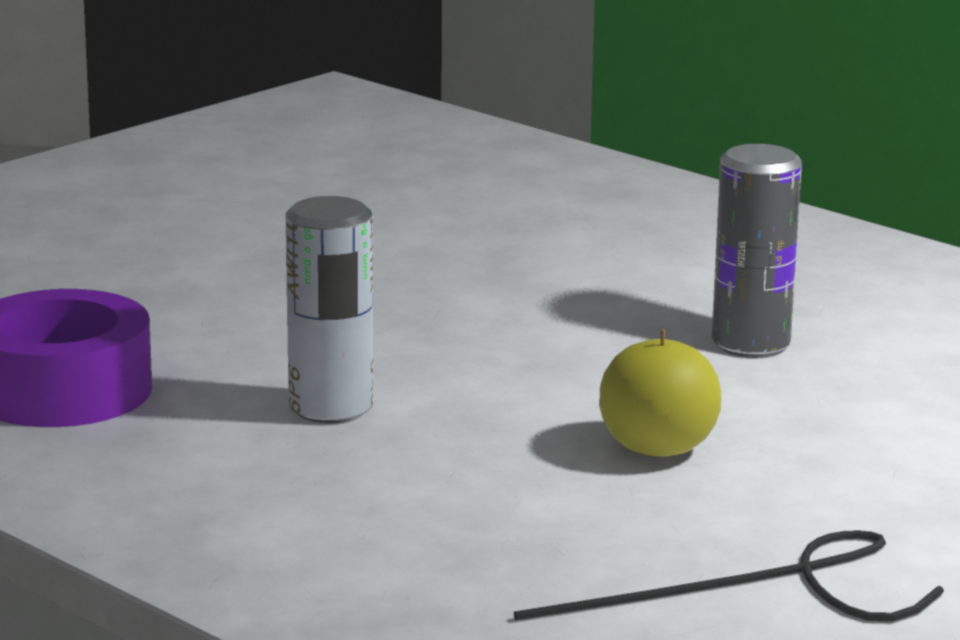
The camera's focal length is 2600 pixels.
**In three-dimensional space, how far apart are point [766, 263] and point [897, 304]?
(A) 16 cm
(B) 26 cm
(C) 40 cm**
(A) 16 cm

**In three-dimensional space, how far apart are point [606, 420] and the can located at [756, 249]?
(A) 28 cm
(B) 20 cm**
(B) 20 cm

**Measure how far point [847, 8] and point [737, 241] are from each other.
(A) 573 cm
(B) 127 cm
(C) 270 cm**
(B) 127 cm

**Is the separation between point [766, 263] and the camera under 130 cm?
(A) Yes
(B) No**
(B) No

